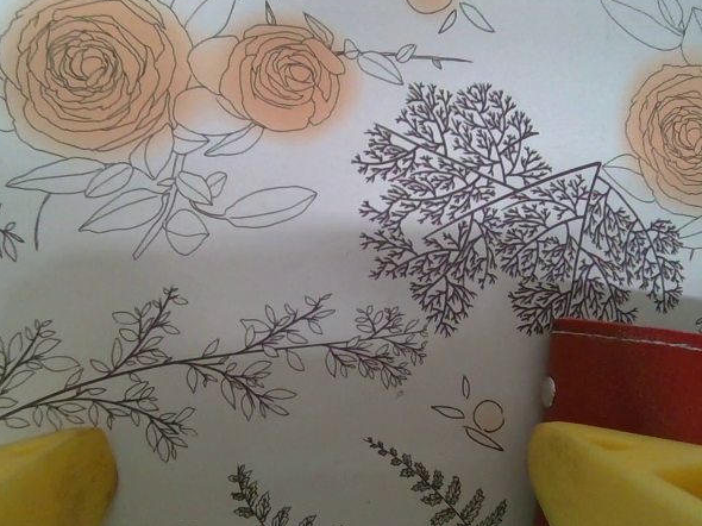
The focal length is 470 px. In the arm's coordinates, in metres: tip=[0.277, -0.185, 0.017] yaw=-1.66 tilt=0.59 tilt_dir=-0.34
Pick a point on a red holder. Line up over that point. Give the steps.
Red holder: pixel (628, 379)
Where the gripper would land: (329, 435)
Gap right in the picture ≈ 0.059 m
Gap up in the picture ≈ 0.011 m
Picture right, in the arm's axes = (cos(yaw), sin(yaw)) = (cos(-1.66), sin(-1.66)) = (-0.089, -0.996)
Picture up, in the arm's axes = (-sin(yaw), cos(yaw)) = (0.996, -0.089)
Move = gap right × picture right + gap up × picture up = 0.059 × (-0.089, -0.996) + 0.011 × (0.996, -0.089) = (0.006, -0.060) m
New position = tip + move = (0.277, -0.185) + (0.006, -0.060) = (0.283, -0.245) m
Length of the move = √(0.006² + (-0.060)²) = 0.060 m
Lined up already (within 0.02 m)? 0.060 ≥ 0.02, so no
